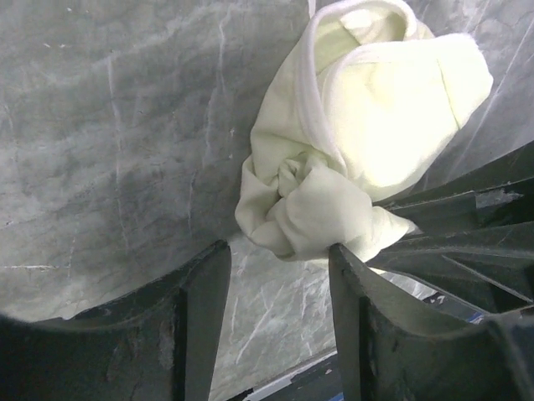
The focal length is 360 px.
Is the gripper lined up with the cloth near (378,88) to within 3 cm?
No.
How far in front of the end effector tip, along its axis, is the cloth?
Approximately 3.8 cm.
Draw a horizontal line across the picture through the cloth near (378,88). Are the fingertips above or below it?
Below.
